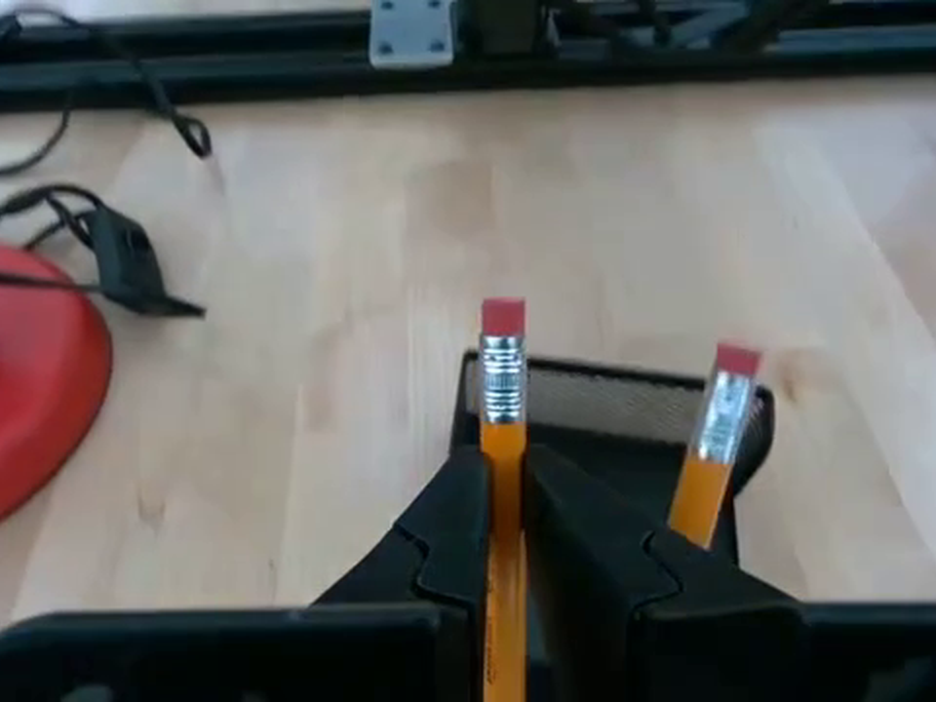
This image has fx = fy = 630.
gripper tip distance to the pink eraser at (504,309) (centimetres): 3
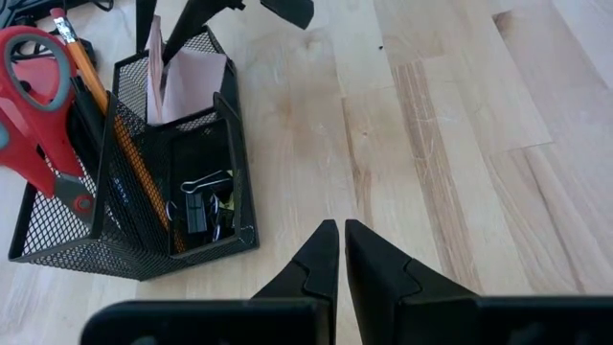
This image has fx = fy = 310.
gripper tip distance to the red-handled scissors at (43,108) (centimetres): 18
